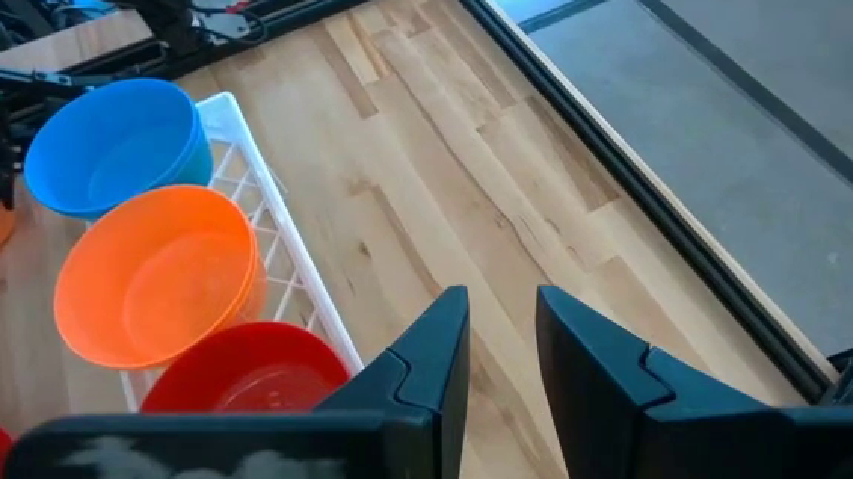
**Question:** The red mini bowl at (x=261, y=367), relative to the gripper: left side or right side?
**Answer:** Left.

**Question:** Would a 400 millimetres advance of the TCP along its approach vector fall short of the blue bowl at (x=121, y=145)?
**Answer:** No.

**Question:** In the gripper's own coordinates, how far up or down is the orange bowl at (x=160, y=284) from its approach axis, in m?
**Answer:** 0.098 metres down.

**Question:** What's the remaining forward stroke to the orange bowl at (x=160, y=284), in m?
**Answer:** About 0.203 metres.

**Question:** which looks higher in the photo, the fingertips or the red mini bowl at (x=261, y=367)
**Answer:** The fingertips.

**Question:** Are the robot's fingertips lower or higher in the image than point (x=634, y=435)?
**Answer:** Higher.

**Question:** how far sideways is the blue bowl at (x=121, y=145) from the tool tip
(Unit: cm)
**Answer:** 28.8 centimetres left.

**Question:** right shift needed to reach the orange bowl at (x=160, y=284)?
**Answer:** No.

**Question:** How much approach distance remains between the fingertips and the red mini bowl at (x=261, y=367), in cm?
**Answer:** About 15.3 centimetres.

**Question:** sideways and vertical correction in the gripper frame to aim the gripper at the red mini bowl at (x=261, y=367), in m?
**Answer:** 0.135 metres left; 0.128 metres down.

